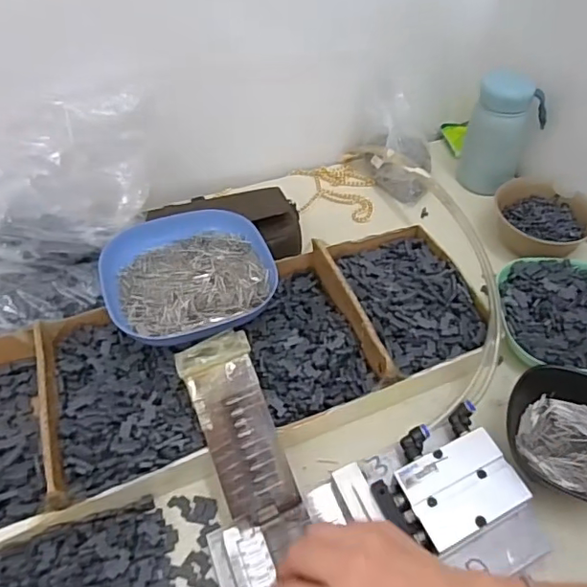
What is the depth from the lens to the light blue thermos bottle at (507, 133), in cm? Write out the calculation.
Edge pixels: (521, 74), (484, 196)
True span across the view ≈ 16.0 cm
Span in the image = √((521 − 484)² + (196 − 74)²) = 127 px
Focal length ≈ 540 px
Depth = focal length × true span ÷ span in the image = 540 × 16.0 ÷ 127 = 68.0 cm
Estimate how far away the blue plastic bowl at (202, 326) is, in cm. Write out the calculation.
Edge pixels: (99, 277), (279, 277)
True span across the view ≈ 16.6 cm
Span in the image = 279 − 99 = 180 px
Depth = focal length × true span ÷ span in the image = 540 × 16.6 ÷ 180 = 49.8 cm
